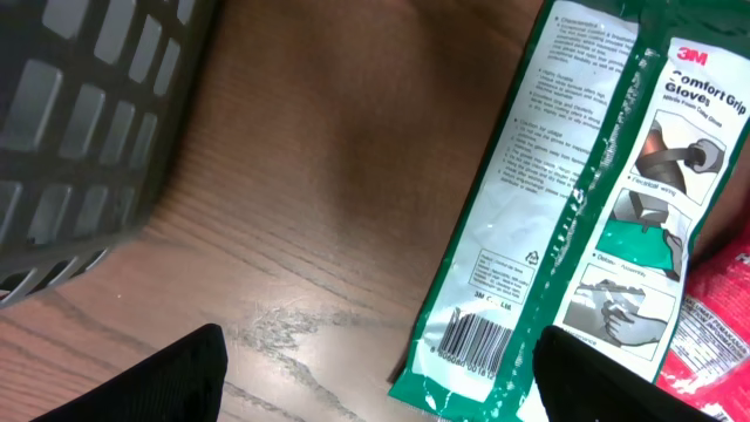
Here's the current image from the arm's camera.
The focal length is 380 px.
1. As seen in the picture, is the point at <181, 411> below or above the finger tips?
below
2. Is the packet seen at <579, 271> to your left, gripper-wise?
no
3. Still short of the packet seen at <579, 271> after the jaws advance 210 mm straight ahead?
no
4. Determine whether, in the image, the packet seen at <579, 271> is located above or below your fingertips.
above
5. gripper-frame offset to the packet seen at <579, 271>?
right by 115 mm; down by 53 mm; forward by 108 mm
